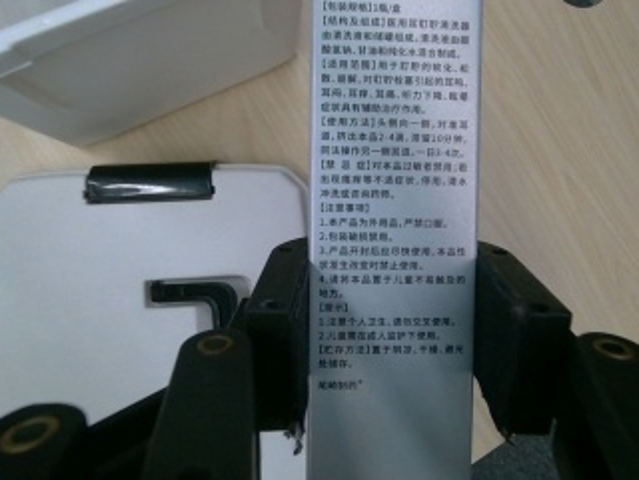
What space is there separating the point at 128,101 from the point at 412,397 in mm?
213

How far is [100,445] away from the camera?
6.3 cm

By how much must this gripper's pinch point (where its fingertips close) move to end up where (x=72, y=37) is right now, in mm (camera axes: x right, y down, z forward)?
(-103, -78, 46)

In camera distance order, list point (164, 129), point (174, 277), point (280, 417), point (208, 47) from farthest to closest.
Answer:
point (164, 129) → point (174, 277) → point (208, 47) → point (280, 417)

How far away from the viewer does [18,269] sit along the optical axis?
0.801 ft

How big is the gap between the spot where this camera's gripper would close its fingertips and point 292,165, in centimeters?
18.2

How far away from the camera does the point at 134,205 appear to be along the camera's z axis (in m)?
0.248

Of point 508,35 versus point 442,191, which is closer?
point 442,191

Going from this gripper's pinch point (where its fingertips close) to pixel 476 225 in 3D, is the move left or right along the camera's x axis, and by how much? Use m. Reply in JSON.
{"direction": "right", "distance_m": 0.017}

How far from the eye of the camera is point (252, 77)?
27.4cm

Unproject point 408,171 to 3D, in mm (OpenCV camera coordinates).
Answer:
(18, -14, 89)

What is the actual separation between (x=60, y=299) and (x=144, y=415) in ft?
0.692

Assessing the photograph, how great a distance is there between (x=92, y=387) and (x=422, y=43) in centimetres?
24.5

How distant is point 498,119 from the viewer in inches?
11.54

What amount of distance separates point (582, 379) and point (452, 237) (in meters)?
0.036

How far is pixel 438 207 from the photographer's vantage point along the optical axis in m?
0.089

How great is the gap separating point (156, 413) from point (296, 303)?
0.028 m

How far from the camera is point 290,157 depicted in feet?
0.927

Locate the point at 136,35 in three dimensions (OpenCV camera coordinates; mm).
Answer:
(-72, -81, 176)

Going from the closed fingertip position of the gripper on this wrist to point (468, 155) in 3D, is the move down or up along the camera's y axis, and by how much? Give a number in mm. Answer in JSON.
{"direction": "up", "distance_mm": 24}

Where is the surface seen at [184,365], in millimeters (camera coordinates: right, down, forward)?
(-20, 19, 66)

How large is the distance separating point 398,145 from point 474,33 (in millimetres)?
28

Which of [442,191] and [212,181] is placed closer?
[442,191]

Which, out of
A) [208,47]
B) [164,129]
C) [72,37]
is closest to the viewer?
[72,37]

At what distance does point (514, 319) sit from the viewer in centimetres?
7.1

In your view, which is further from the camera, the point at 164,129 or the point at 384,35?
the point at 164,129

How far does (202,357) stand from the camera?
0.221ft
